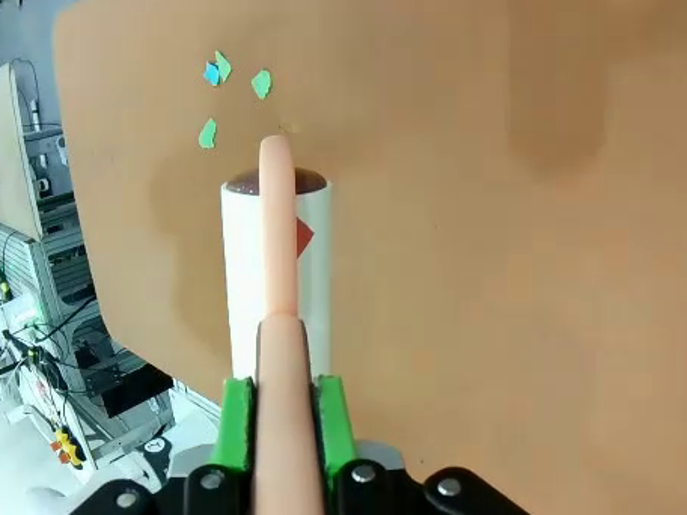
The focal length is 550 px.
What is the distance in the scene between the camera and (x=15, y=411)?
256.4 centimetres

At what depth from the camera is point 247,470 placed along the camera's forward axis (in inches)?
4.69

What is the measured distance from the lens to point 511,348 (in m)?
0.389

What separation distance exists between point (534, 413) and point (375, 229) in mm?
193

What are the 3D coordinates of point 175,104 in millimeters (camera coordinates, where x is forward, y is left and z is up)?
(583, 187, 176)

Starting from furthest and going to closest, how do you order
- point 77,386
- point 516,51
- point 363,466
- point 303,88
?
point 77,386
point 303,88
point 516,51
point 363,466

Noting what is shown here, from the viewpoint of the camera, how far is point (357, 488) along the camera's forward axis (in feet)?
0.351

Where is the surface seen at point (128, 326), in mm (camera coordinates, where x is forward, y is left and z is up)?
(858, 358, -113)

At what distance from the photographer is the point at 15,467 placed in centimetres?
293.7

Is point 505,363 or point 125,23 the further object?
point 125,23

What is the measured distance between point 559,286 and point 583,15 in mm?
177

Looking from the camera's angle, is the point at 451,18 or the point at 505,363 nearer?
the point at 451,18

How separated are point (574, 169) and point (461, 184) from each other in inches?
3.37

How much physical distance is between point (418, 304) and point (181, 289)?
0.376 metres

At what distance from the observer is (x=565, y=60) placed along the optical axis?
0.303 metres

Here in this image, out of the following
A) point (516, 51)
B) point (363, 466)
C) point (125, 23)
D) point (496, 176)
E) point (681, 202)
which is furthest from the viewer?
point (125, 23)

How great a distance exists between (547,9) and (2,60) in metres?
4.716

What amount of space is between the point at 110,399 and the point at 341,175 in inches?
72.72

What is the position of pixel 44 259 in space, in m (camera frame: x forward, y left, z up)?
(1.640, 0.999, 0.002)

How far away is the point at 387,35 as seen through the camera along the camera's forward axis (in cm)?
38.1

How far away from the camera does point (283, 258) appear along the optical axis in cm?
17.4

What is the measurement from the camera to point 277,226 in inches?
6.81

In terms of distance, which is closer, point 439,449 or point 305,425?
point 305,425
